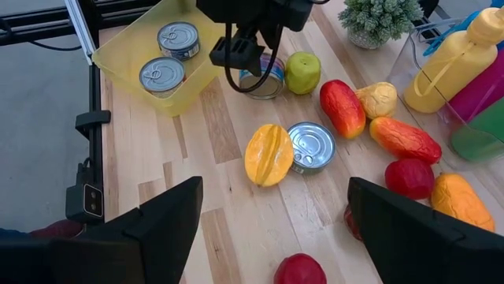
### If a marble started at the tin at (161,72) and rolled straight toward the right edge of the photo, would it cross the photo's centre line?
Yes

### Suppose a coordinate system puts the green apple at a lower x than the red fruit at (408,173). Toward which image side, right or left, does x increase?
Right

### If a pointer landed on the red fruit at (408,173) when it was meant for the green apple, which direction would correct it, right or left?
Left

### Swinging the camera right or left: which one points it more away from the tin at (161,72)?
Right

